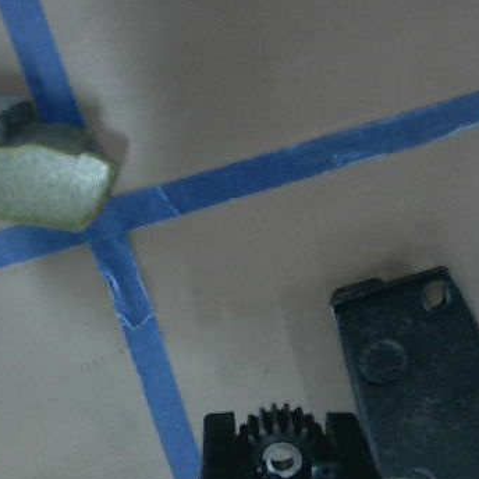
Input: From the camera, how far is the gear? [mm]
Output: 146
